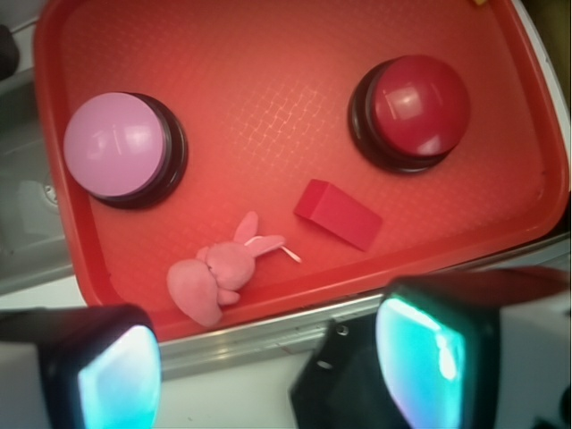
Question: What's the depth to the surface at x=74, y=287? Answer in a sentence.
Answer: The range from the camera to the surface at x=74, y=287 is 8.9 inches.

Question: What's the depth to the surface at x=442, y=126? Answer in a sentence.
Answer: The range from the camera to the surface at x=442, y=126 is 7.9 inches.

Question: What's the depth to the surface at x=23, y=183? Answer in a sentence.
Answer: The range from the camera to the surface at x=23, y=183 is 9.2 inches.

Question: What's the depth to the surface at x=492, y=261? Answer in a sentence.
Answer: The range from the camera to the surface at x=492, y=261 is 9.0 inches.

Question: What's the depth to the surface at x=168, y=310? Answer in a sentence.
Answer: The range from the camera to the surface at x=168, y=310 is 8.9 inches.

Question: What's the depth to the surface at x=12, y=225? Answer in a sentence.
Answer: The range from the camera to the surface at x=12, y=225 is 9.2 inches.

